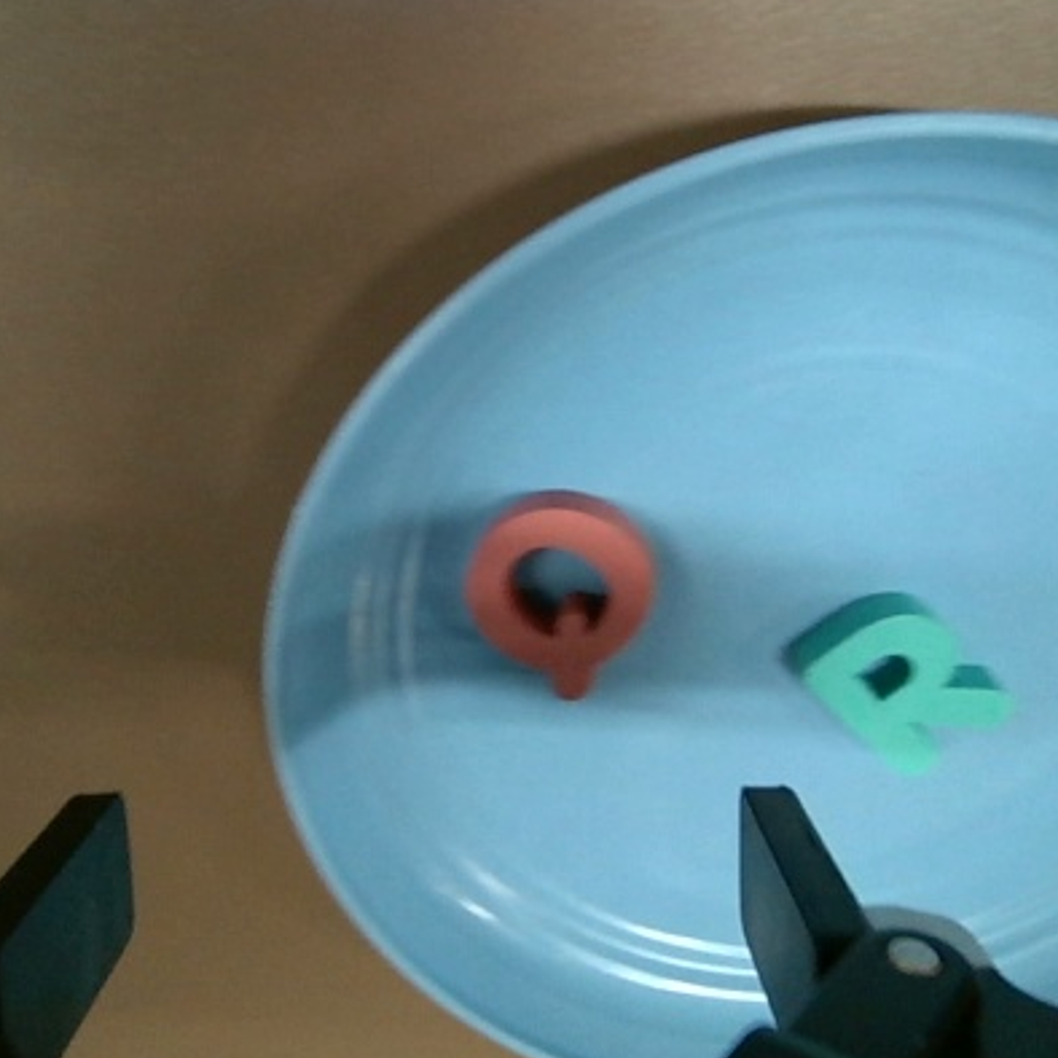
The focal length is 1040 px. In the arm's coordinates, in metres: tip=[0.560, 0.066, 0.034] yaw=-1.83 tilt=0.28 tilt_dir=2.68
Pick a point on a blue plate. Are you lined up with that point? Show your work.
Blue plate: at (1011, 369)
Where the gripper would land: (454, 685)
Offset right in the picture ≈ 0.092 m
Offset up in the picture ≈ 0.060 m
Picture right, in the arm's axes = (cos(yaw), sin(yaw)) = (cos(-1.83), sin(-1.83)) = (-0.256, -0.967)
Picture up, in the arm's axes = (-sin(yaw), cos(yaw)) = (0.967, -0.256)
Move = offset right · picture right + offset up · picture up = 0.092 · (-0.256, -0.967) + 0.060 · (0.967, -0.256) = (0.034, -0.104) m
New position = tip + move = (0.560, 0.066) + (0.034, -0.104) = (0.594, -0.038) m
Length of the move = √(0.034² + (-0.104)²) = 0.109 m
Lined up (within 0.02 m)? 0.109 ≥ 0.02, so no
